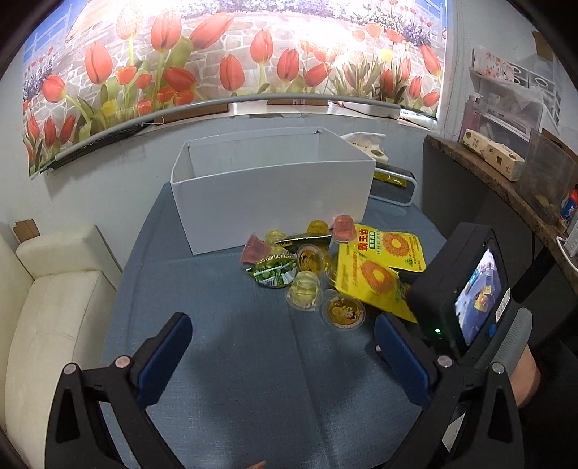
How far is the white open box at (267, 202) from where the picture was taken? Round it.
Approximately 29 cm
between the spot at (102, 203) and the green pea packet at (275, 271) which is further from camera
The spot at (102, 203)
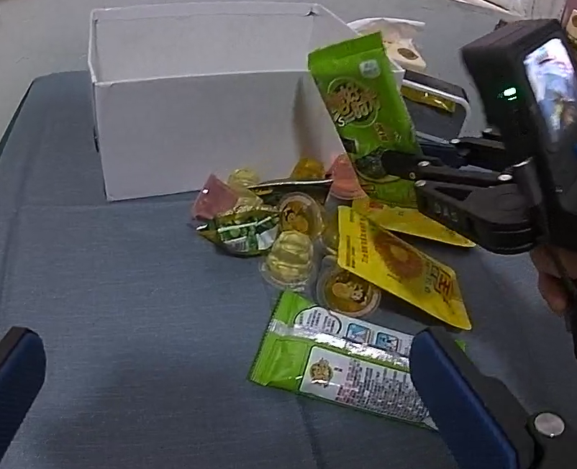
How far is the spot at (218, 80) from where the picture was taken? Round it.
Approximately 33 cm
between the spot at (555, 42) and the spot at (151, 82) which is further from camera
The spot at (151, 82)
